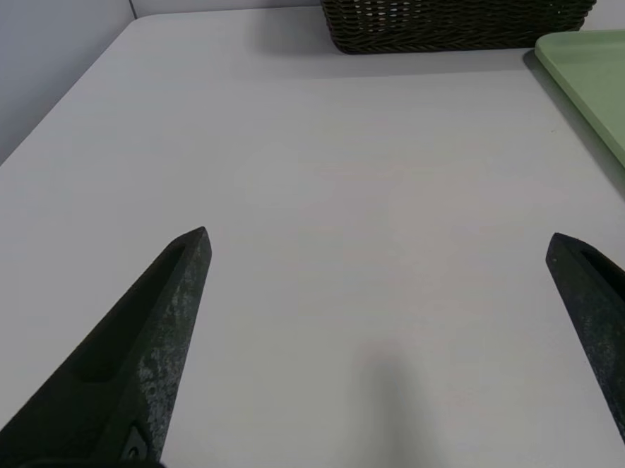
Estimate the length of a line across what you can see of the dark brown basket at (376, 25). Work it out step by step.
True size ≈ 23.3 cm
Opposite edges: (328, 26), (580, 26)
Size in pixels = 580 - 328 = 252 px
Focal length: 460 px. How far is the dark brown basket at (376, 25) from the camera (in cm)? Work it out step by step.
Depth = focal length * true size / size in pixels = 460 * 23.3 / 252 = 42.5 cm
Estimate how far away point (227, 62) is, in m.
0.439
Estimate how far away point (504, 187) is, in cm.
27.8
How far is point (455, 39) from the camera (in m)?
0.426
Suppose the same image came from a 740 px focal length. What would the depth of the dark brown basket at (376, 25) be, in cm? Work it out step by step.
Depth = focal length * true size / size in pixels = 740 * 23.3 / 252 = 68.4 cm
